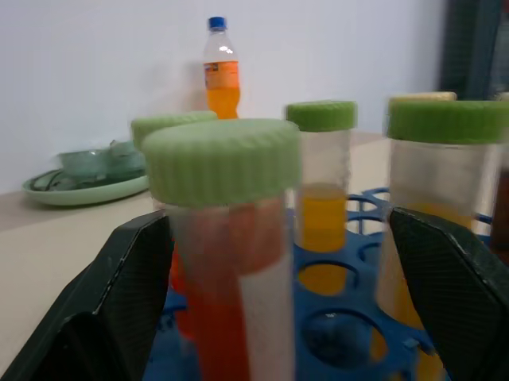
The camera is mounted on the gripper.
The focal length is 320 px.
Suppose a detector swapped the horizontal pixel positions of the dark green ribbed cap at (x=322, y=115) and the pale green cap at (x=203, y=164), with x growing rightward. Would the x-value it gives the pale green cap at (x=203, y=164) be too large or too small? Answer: too large
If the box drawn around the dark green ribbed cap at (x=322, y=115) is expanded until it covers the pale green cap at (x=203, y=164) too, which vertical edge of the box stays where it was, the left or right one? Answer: right
